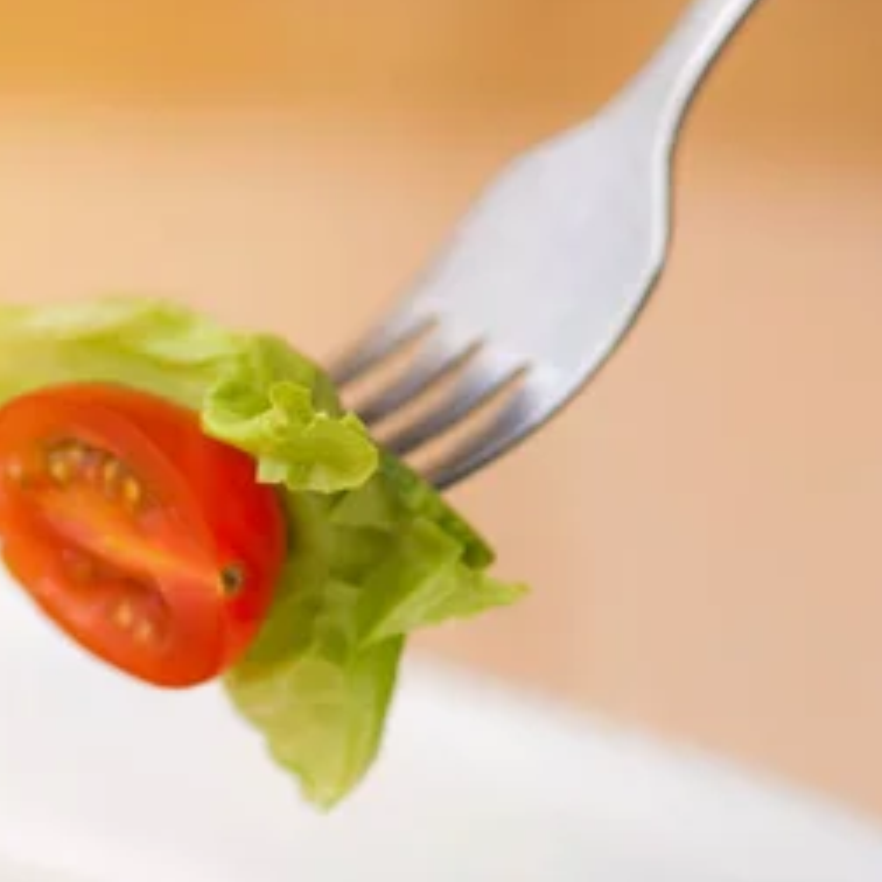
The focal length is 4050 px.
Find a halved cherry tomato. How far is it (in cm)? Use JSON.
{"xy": [131, 526], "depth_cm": 36.7}
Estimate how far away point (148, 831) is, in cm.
44.4
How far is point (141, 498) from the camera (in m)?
0.36
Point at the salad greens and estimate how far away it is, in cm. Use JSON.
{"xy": [323, 484], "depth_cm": 35.6}
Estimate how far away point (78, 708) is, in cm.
45.1
